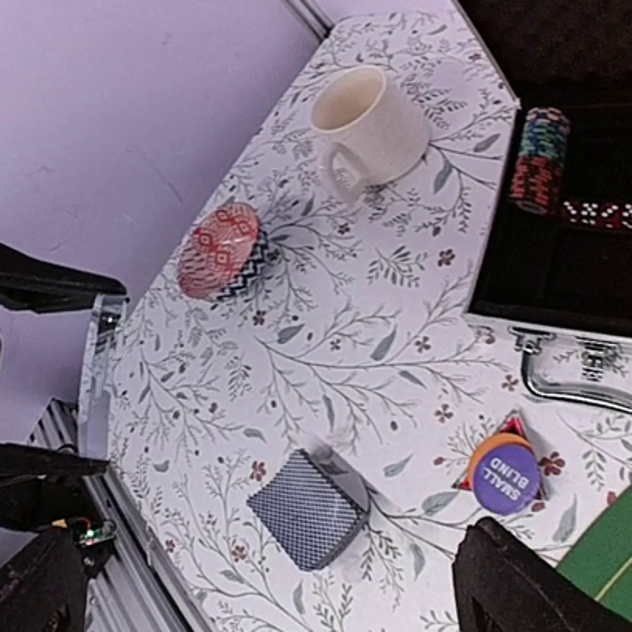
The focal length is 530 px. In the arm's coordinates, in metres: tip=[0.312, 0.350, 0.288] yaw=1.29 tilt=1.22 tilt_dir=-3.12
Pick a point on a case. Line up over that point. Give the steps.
Case: pixel (618, 279)
Going straight down, the gripper lands at: (551, 580)
Error right in the image ≈ 0.103 m
Error up in the image ≈ 0.180 m
Image right, in the arm's axes = (cos(yaw), sin(yaw)) = (cos(1.29), sin(1.29)) = (0.277, 0.961)
Image up, in the arm's axes = (-sin(yaw), cos(yaw)) = (-0.961, 0.277)
Move = error right × image right + error up × image up = 0.103 × (0.277, 0.961) + 0.180 × (-0.961, 0.277) = (-0.144, 0.149) m
New position = tip + move = (0.312, 0.350) + (-0.144, 0.149) = (0.168, 0.499) m
Length of the move = √((-0.144)² + 0.149²) = 0.207 m
Lined up already (within 0.02 m)? 0.207 ≥ 0.02, so no
